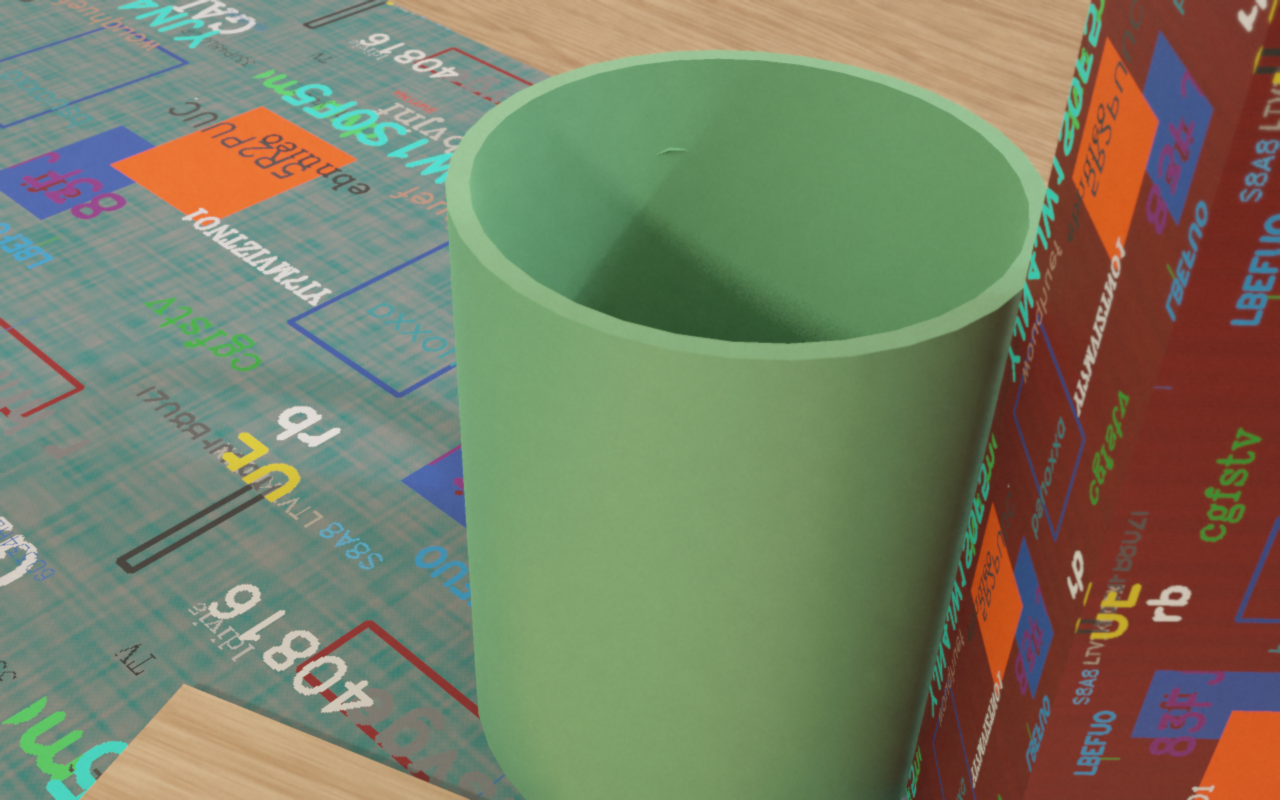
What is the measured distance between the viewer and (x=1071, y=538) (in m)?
0.147

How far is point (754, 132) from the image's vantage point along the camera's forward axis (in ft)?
0.723

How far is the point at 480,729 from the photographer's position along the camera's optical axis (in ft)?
0.770

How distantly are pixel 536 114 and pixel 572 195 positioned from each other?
0.018 metres

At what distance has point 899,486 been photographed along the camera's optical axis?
0.565ft

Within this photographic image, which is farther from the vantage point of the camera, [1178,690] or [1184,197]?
[1178,690]

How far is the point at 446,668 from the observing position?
0.245 meters

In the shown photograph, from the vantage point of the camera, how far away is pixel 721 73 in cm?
21.5

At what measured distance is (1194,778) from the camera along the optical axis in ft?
0.524

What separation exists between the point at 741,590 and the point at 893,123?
0.249 feet

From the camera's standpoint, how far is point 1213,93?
0.114 meters

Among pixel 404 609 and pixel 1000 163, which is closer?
pixel 1000 163

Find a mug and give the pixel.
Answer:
(712, 478)

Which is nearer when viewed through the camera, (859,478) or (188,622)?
(859,478)

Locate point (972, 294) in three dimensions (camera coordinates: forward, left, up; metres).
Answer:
(0.207, -0.048, 0.015)

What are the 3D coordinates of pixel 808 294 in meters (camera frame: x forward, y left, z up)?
(0.235, -0.028, 0.017)

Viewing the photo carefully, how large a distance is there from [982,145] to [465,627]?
0.121 m
